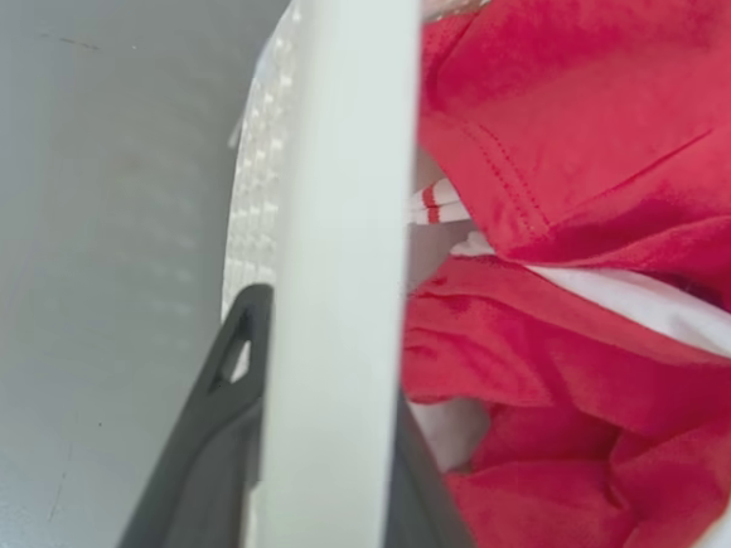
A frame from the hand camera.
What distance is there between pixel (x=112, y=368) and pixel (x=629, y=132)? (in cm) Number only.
16.4
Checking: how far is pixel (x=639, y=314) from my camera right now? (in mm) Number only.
148
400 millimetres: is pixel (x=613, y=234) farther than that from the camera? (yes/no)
No
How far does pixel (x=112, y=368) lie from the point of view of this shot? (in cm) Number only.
19.5
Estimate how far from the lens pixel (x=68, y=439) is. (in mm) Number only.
191
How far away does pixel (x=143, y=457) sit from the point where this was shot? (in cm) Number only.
20.0
